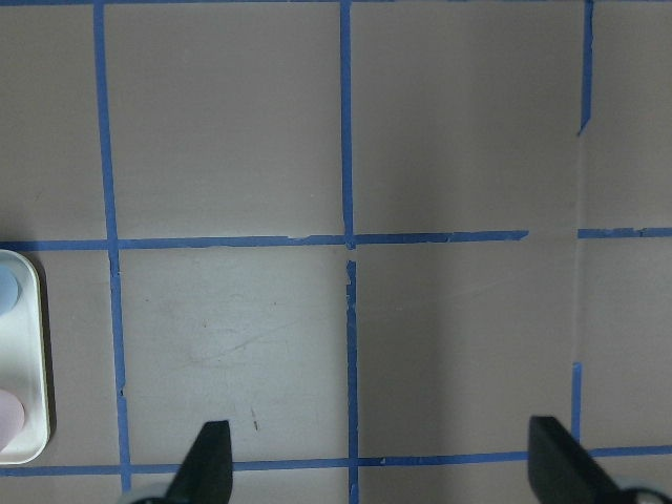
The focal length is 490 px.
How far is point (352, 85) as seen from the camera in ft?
1.60

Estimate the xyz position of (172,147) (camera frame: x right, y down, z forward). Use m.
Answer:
(-0.168, -0.104, 0.487)

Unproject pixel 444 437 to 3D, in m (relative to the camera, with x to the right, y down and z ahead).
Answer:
(0.112, 0.201, 0.523)

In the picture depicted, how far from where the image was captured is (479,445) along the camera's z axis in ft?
1.72

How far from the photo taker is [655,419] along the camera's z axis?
530 mm

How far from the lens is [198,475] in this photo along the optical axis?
4.56 inches

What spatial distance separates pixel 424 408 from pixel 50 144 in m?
0.47

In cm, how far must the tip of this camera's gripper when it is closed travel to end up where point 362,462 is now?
40.0

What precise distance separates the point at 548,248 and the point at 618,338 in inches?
4.99

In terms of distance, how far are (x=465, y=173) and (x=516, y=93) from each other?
0.310ft

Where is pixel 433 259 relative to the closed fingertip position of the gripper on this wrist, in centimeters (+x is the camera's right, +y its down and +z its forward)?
(8.4, -4.9, 34.5)

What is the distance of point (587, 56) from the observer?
0.49m

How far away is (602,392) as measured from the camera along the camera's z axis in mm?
525

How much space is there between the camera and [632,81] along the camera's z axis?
19.49 inches

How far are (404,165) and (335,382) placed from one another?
0.782 ft

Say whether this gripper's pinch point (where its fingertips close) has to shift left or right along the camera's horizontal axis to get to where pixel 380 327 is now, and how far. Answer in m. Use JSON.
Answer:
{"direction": "right", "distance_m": 0.030}

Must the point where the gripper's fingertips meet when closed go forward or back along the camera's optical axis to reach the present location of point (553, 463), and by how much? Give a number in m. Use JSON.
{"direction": "back", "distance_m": 0.033}

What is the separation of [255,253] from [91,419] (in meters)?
0.25

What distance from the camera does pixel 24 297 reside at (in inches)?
19.37

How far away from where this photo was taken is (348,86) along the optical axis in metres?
0.49

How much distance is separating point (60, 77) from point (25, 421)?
35.4cm

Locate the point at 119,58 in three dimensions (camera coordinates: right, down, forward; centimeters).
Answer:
(-21.8, -19.0, 47.7)
